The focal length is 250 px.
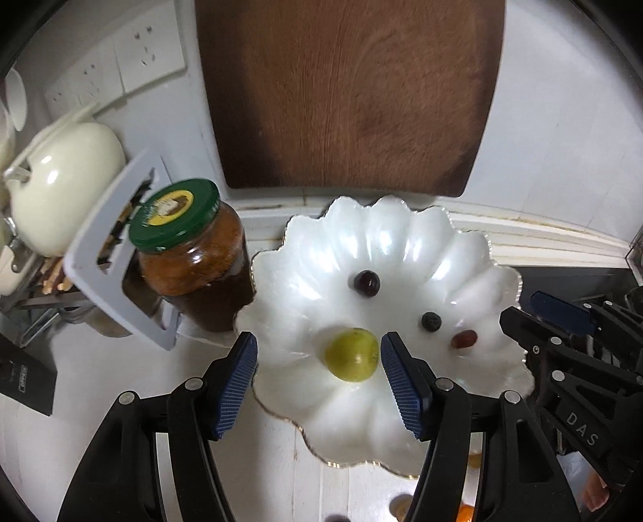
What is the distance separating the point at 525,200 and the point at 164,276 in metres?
0.461

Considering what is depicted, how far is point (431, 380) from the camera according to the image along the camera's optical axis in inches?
3.02

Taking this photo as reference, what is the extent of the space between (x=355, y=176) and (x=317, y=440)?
0.776 ft

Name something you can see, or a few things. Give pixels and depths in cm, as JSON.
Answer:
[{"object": "wooden cutting board", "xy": [350, 92], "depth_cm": 16.8}, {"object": "jar", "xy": [193, 257], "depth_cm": 16.7}]

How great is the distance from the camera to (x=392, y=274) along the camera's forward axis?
0.286m

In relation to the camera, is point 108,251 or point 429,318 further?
point 429,318

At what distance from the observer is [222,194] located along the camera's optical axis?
29.3 cm

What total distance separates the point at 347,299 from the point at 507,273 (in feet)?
0.612

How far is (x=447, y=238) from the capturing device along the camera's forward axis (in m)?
0.270

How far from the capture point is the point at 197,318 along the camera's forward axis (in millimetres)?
219

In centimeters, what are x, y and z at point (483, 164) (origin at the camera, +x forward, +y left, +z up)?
(23.8, -20.6, 13.7)

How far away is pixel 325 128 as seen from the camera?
0.197m

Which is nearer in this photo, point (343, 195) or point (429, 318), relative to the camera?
point (429, 318)

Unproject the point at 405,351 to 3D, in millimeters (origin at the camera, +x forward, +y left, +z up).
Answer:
(96, -36, -33)

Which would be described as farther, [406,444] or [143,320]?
[143,320]

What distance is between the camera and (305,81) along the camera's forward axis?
16.1 centimetres

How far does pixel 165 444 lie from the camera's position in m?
0.175

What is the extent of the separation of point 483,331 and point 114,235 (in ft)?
1.241
